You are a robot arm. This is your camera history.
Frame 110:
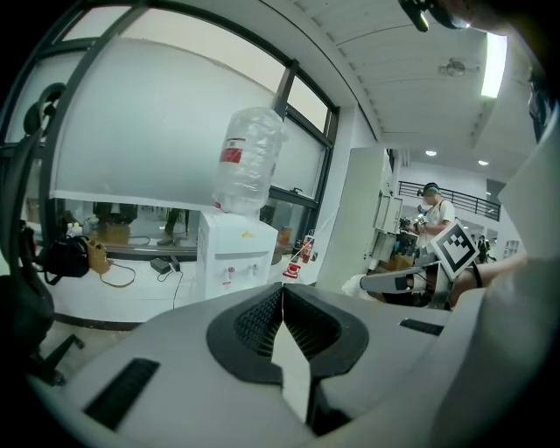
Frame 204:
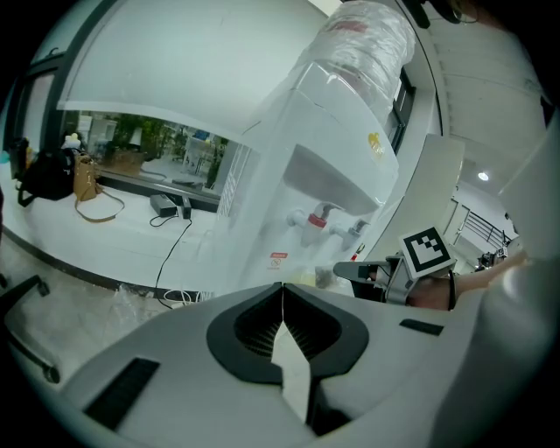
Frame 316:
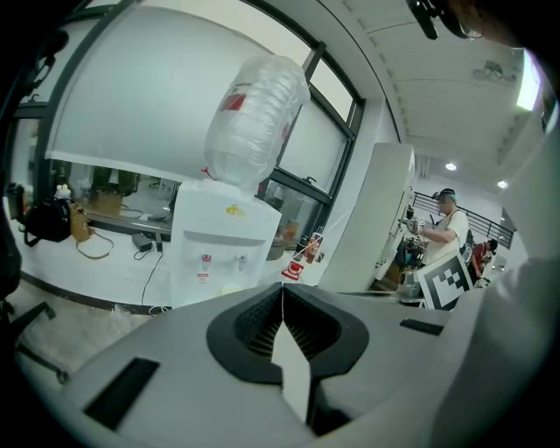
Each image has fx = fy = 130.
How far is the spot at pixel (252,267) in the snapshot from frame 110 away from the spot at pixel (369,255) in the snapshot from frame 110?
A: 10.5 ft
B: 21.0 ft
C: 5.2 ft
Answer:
C: 5.2 ft
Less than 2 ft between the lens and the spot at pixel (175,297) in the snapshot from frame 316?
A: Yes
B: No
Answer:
A: Yes
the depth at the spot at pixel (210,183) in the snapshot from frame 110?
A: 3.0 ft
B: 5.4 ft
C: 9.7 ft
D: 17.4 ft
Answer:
A: 3.0 ft
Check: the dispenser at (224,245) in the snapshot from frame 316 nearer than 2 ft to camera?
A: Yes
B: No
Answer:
A: Yes
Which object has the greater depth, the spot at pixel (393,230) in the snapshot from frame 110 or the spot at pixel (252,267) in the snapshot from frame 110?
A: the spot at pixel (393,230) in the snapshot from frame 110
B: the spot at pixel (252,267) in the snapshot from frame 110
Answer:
A: the spot at pixel (393,230) in the snapshot from frame 110
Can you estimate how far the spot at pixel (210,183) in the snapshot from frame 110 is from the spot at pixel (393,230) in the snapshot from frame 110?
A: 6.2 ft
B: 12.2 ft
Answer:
A: 6.2 ft
